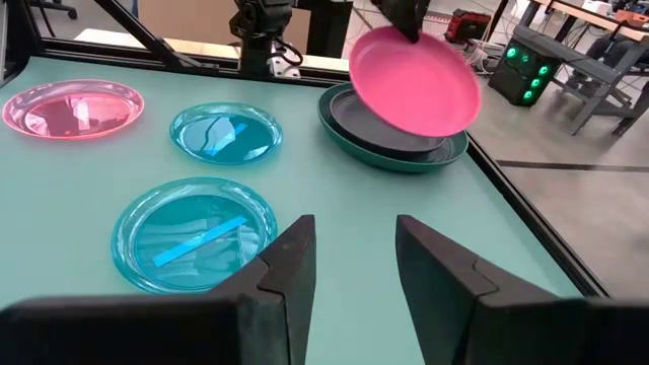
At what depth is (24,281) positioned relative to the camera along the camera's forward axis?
27.7cm

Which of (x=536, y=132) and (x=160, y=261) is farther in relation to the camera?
(x=536, y=132)

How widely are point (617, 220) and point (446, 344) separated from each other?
2.859 metres

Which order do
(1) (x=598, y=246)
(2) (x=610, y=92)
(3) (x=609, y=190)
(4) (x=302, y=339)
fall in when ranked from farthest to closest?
1. (2) (x=610, y=92)
2. (3) (x=609, y=190)
3. (1) (x=598, y=246)
4. (4) (x=302, y=339)

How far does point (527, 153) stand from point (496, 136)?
0.274m

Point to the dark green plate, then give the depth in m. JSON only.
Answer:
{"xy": [354, 148], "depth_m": 0.472}

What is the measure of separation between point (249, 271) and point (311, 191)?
1.174ft

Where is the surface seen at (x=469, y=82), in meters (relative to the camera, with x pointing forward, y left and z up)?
(0.478, -0.215, 0.143)

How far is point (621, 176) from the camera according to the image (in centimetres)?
263.0

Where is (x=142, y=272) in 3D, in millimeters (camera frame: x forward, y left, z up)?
(298, 163, -83)

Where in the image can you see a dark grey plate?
(390, 135)

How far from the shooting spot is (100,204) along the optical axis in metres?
0.350

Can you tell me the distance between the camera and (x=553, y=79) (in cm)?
329.5

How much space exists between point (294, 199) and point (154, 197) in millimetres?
158

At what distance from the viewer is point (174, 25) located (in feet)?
4.936

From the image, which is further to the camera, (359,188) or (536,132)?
(536,132)

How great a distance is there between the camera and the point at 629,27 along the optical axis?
8.048 feet

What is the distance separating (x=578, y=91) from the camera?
3105mm

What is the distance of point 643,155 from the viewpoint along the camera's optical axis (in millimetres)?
2989
